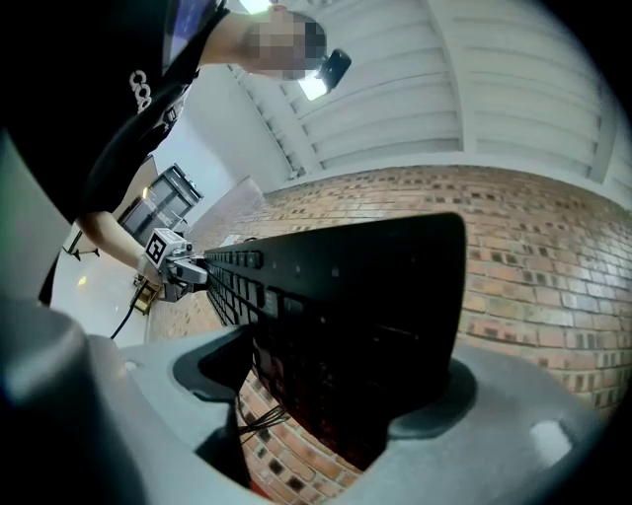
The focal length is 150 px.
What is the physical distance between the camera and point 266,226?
1.174m

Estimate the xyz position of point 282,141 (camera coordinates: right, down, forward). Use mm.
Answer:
(-419, -1430, 1626)

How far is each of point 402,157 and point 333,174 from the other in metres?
0.611

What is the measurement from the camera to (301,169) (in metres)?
1.801

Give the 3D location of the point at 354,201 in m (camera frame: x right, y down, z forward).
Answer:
(0.228, -0.307, 0.848)

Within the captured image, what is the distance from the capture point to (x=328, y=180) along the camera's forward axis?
1.221 metres

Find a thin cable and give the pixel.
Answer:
(260, 421)

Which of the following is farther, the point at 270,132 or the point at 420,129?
the point at 270,132

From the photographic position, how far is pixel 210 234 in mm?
2008

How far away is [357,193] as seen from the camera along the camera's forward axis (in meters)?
0.885

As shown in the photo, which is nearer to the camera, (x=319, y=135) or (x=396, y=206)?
(x=396, y=206)

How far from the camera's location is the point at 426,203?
0.590m

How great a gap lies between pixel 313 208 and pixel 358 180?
0.390 meters

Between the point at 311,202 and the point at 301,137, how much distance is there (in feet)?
3.471

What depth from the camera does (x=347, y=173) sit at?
1166 millimetres

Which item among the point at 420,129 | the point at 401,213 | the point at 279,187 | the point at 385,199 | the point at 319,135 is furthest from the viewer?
the point at 279,187

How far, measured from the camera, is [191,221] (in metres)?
4.054

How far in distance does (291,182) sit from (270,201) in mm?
347
